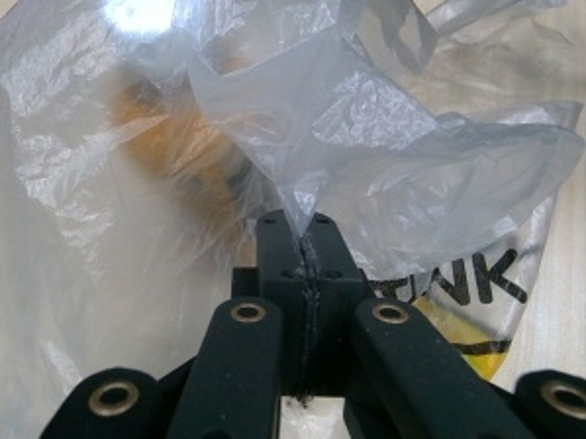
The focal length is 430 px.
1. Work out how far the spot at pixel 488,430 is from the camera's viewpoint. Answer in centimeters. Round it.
5 cm.
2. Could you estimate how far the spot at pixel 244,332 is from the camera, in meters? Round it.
0.07 m.
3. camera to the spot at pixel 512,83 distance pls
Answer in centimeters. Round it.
31 cm.
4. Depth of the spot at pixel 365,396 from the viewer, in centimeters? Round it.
7 cm.
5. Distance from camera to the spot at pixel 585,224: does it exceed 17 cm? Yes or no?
Yes.
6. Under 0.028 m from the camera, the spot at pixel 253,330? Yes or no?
No.
